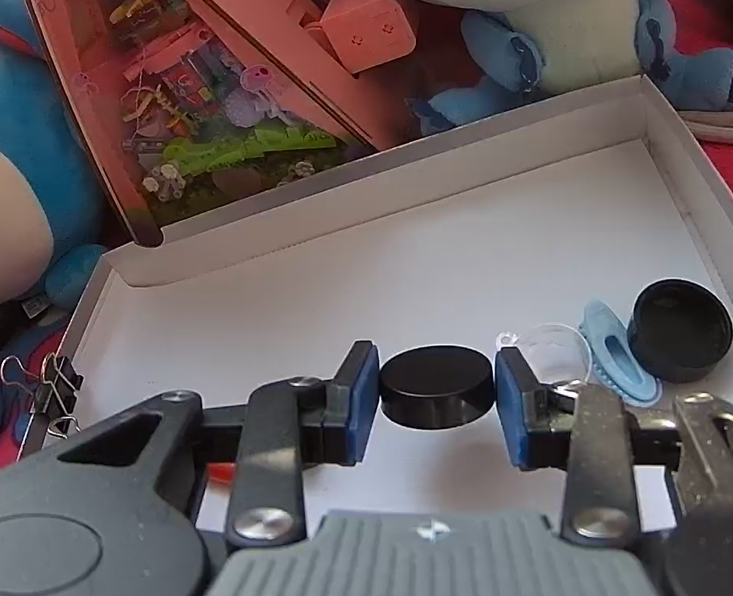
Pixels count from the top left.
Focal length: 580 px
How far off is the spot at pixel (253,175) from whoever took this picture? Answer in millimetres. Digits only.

295

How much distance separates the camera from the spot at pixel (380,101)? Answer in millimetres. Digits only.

272

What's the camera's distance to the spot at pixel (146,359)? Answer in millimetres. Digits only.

282

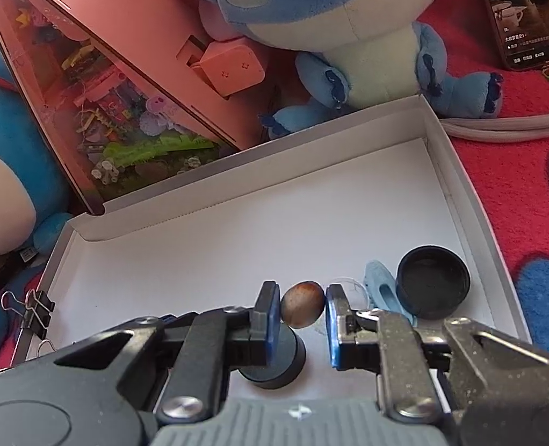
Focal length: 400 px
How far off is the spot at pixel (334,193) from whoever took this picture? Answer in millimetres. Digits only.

243

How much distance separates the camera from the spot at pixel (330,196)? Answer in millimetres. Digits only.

244

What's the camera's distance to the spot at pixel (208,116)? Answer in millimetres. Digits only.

262

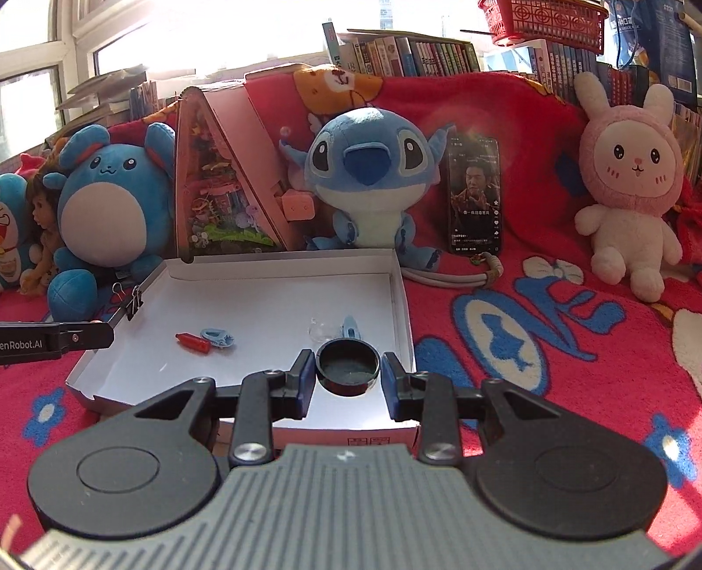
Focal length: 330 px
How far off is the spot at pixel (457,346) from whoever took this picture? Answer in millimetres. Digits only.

276

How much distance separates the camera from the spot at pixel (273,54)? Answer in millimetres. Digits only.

549

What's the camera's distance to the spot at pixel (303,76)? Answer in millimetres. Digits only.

388

